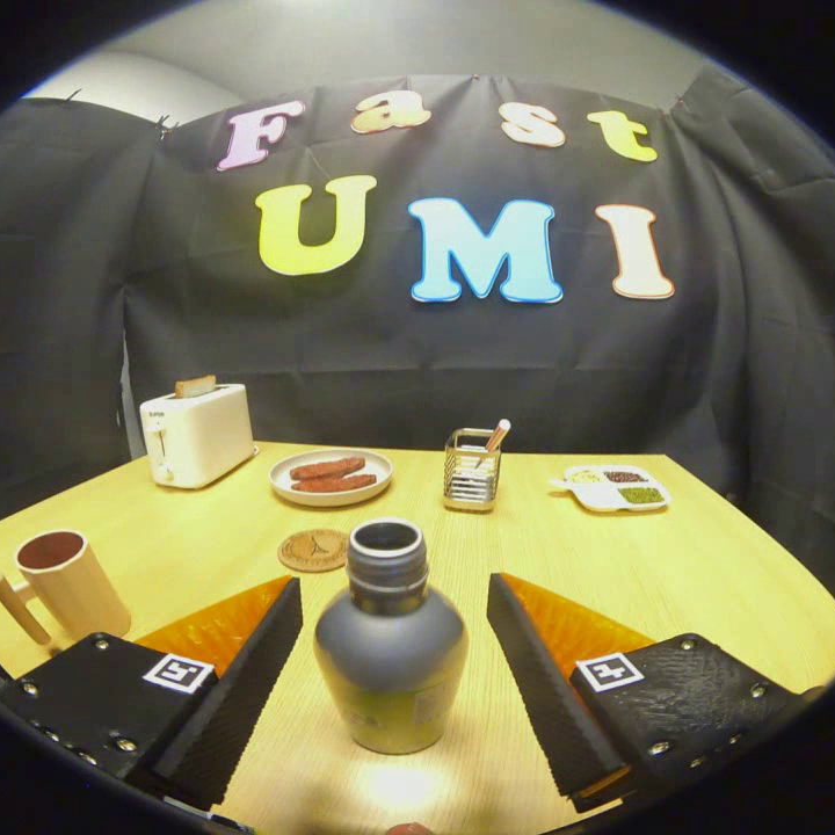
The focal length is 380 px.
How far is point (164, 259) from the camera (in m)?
0.894
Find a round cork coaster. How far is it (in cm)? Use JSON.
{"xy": [312, 552], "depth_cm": 39.3}
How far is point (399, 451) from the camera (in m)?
0.733
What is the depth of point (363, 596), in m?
0.114
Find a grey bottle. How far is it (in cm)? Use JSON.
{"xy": [390, 627], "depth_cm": 11.2}
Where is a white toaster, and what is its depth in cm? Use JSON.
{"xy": [198, 430], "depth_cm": 57.3}
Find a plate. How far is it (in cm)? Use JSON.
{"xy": [318, 500], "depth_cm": 49.8}
